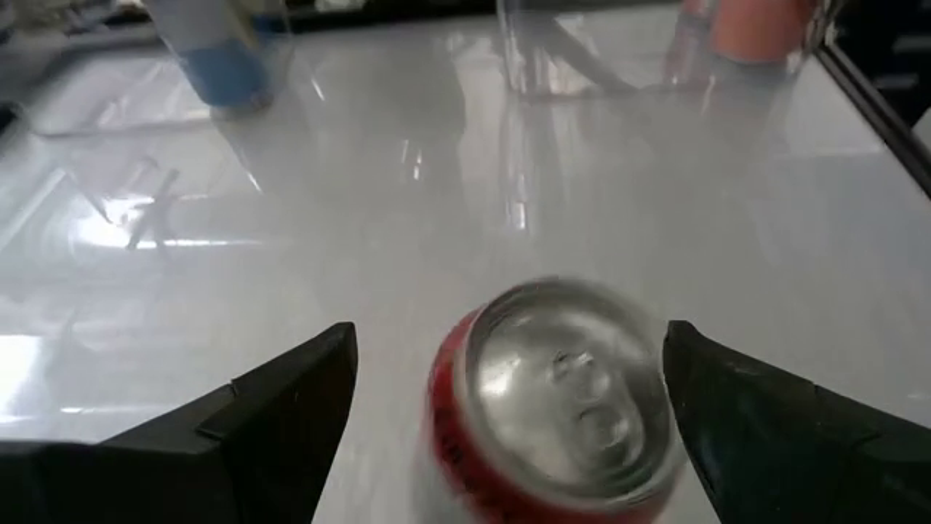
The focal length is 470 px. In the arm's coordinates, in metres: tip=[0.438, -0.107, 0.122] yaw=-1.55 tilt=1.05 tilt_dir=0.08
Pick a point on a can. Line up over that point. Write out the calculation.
Can: pixel (205, 28)
Spot straight below the gripper: (526, 499)
Error right in the image ≈ -0.220 m
Error up in the image ≈ 0.321 m
Image right, in the arm's axes = (cos(yaw), sin(yaw)) = (cos(-1.55), sin(-1.55)) = (0.021, -1.000)
Image up, in the arm's axes = (-sin(yaw), cos(yaw)) = (1.000, 0.021)
Move = error right × image right + error up × image up = -0.220 × (0.021, -1.000) + 0.321 × (1.000, 0.021) = (0.316, 0.227) m
Goal = tip + move = (0.438, -0.107) + (0.316, 0.227) = (0.754, 0.120) m
Length of the move = √(0.316² + 0.227²) = 0.389 m
Lined up before moving (within 0.02 m)? 0.389 ≥ 0.02, so no
